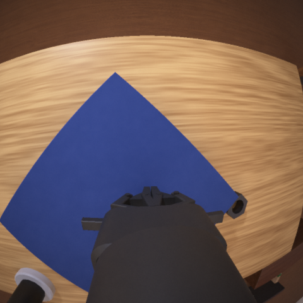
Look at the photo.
straight-line distance the point at x=57, y=75 to the nut @ x=238, y=206: 36 cm
spatial distance the point at x=225, y=204 to the box @ x=101, y=172: 15 cm
the point at x=57, y=75 camera distance: 21 cm
front-most of the nut @ x=238, y=206, the box @ x=101, y=172: The box
